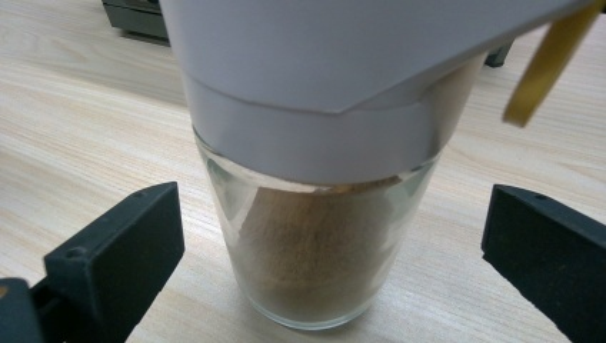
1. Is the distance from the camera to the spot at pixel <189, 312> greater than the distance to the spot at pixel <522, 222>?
Yes.
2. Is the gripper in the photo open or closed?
The gripper is open.
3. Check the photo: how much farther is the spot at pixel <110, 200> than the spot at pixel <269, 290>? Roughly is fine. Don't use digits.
Two inches.
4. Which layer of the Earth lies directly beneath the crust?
The mantle lies directly beneath the Earth's crust.
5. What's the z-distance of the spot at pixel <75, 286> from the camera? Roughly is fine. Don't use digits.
Two inches.
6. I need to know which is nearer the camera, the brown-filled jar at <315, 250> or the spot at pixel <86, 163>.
The brown-filled jar at <315, 250>.
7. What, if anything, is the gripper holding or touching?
The gripper does not appear to be holding or touching anything.
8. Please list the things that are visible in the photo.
Clear container with grey top, brown contents, yellow strip, black gripper jaws, dark background objects, wood-grain surface
